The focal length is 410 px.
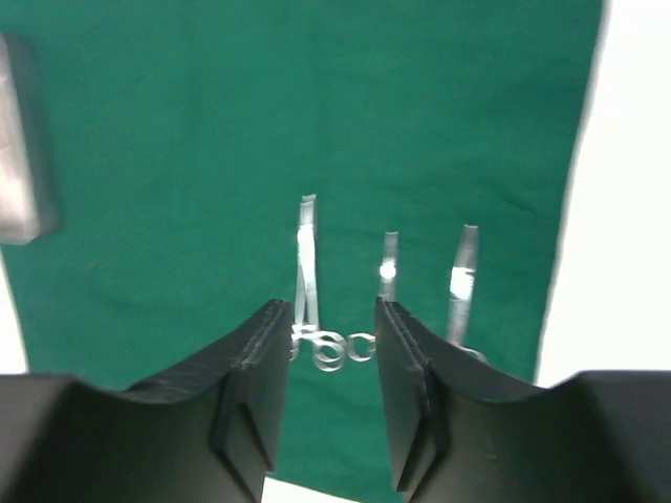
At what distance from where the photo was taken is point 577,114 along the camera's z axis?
278 millimetres

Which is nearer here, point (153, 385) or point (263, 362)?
point (153, 385)

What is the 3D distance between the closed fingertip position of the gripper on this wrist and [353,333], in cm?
23.8

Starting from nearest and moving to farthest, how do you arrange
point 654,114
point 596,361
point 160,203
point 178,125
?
point 654,114, point 596,361, point 178,125, point 160,203

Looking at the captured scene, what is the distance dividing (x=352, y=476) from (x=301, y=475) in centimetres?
6.0

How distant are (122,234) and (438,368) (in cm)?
41.9

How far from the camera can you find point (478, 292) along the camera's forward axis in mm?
334

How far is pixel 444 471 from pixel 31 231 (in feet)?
1.63

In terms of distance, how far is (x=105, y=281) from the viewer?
449 millimetres

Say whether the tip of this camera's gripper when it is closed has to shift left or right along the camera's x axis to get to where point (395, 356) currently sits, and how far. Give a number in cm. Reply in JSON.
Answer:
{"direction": "right", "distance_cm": 1.8}

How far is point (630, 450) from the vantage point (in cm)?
2.9

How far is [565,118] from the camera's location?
281 millimetres

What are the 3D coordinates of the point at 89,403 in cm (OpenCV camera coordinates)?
(-2.0, 1.3, 3.4)

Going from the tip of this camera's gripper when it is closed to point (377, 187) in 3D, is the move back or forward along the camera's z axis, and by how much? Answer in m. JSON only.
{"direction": "forward", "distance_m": 0.184}

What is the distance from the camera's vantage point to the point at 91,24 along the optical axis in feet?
1.20

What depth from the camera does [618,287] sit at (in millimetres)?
303

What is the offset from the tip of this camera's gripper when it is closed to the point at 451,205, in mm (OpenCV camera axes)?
(94, -53, 171)

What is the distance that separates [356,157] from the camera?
0.33 meters

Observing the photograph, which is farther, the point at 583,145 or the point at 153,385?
the point at 583,145

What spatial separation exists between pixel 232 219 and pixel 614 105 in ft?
1.01

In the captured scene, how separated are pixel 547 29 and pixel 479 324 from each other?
8.66 inches

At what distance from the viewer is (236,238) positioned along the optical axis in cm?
38.6

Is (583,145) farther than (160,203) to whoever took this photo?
No

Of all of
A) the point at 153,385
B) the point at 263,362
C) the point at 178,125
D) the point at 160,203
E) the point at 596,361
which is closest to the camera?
the point at 153,385

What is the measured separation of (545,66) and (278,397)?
278 mm

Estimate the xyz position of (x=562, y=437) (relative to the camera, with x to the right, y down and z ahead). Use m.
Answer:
(0.020, 0.016, 0.035)

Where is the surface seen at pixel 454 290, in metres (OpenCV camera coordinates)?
(0.100, 0.034, 0.339)
